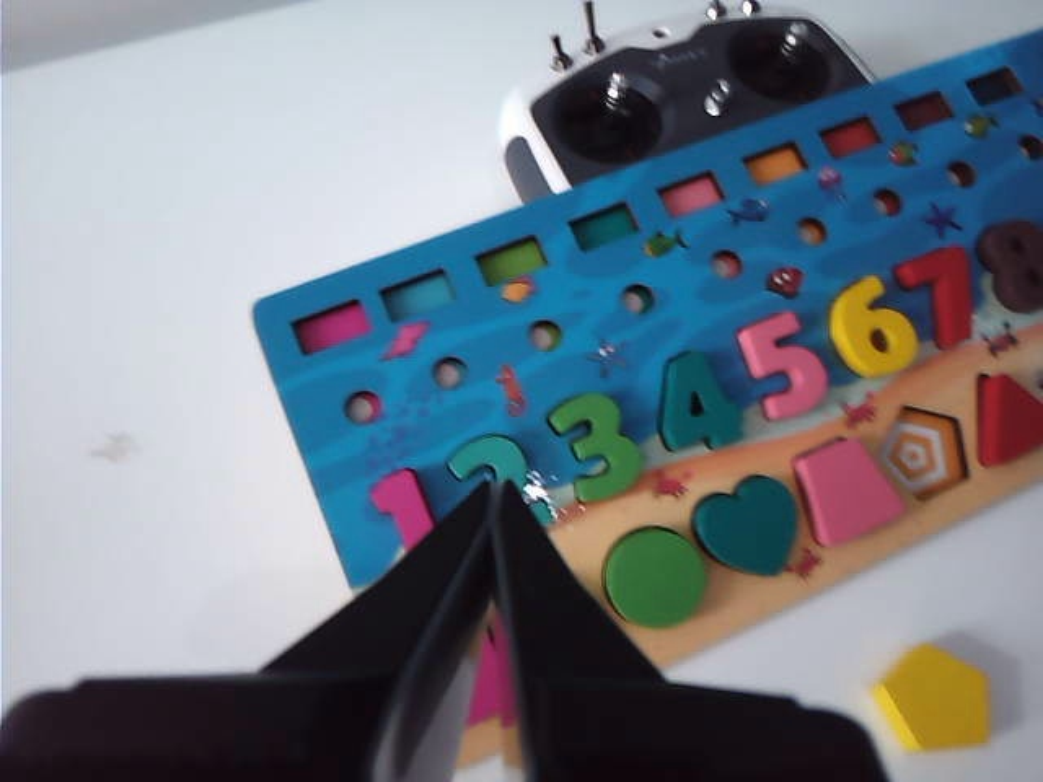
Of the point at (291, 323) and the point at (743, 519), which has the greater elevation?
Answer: point at (291, 323)
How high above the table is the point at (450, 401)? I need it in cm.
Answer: 3.3
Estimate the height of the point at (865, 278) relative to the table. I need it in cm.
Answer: 4.0
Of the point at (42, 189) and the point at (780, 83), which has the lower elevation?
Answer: point at (42, 189)
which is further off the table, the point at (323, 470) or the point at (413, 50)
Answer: point at (323, 470)
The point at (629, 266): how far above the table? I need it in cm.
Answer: 4.3
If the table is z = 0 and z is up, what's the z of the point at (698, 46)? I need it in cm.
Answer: 4.8
